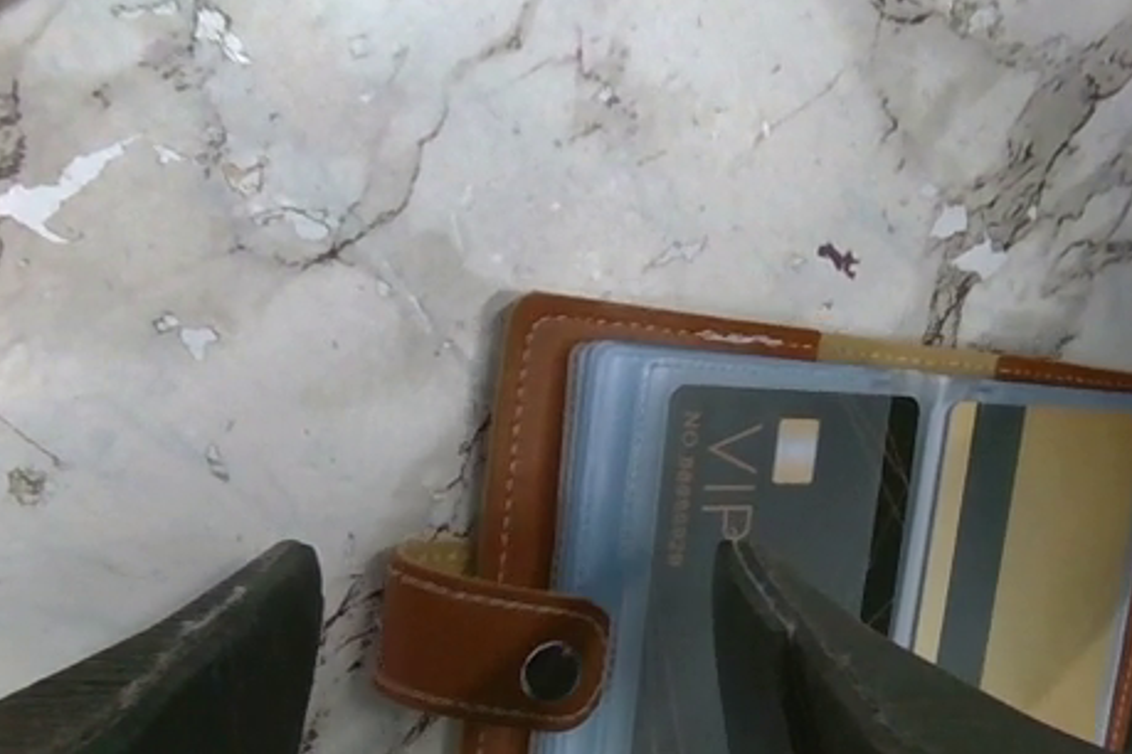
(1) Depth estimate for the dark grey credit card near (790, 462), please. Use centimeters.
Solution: Approx. 18 centimeters
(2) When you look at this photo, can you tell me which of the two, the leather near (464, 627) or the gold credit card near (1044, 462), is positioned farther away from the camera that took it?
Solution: The gold credit card
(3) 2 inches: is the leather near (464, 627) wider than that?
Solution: No
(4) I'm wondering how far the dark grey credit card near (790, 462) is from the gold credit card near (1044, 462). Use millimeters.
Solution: Approx. 60 millimeters
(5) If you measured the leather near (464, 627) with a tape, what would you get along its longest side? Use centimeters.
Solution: Approx. 4 centimeters
